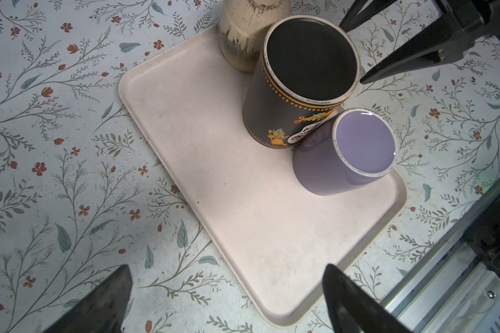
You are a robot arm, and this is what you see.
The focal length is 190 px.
In image terms, the vertical direction the black ceramic mug at x=298, y=56 must move to reach the tray at x=279, y=230 is down.
As seen in the photo, from the gripper the black ceramic mug at x=298, y=56 is off to the right.
To be in the horizontal centre of the wrist-camera image, the purple mug at x=346, y=155 would need to be nudged to the left.
In image terms, the vertical direction the black ceramic mug at x=298, y=56 must move to reach the purple mug at x=346, y=155 is down.
To line up with the tray at x=279, y=230, the gripper should sidestep right.
